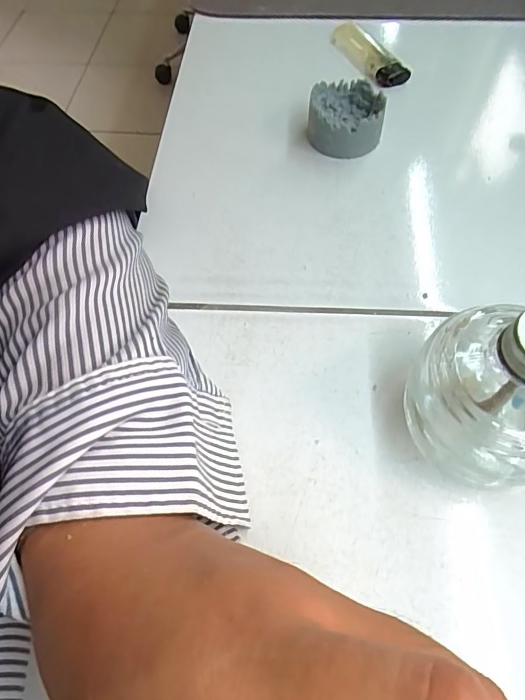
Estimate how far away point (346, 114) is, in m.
0.290
